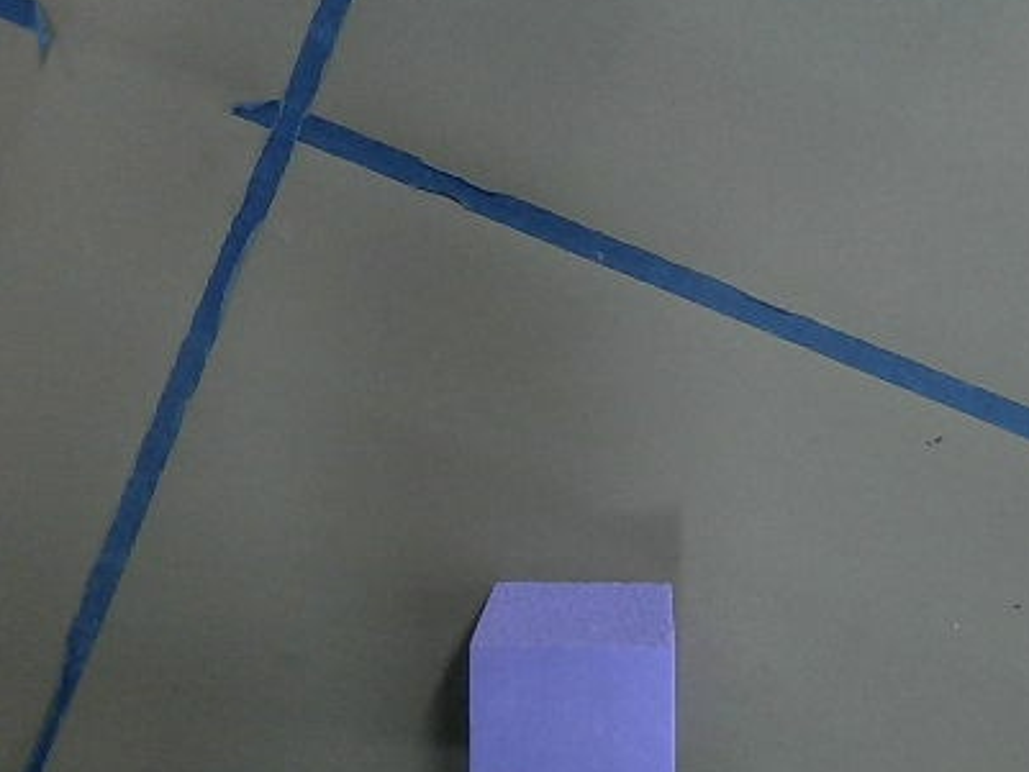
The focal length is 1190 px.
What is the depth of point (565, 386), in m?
0.399
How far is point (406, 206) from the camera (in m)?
0.395
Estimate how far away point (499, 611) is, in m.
0.375
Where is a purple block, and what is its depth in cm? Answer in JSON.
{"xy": [570, 657], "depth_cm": 34.5}
